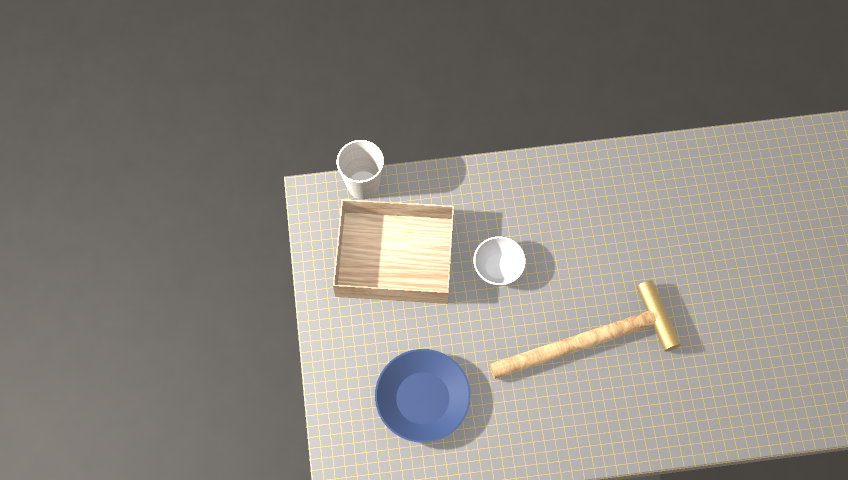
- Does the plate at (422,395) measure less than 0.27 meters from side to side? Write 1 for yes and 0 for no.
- 1
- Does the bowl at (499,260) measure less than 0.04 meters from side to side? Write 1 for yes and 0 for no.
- 0
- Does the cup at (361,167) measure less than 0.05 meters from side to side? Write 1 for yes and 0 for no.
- 0
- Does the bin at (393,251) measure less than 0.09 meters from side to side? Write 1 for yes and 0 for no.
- 0
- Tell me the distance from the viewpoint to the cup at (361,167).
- 1.90 meters
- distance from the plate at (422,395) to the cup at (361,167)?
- 0.39 meters
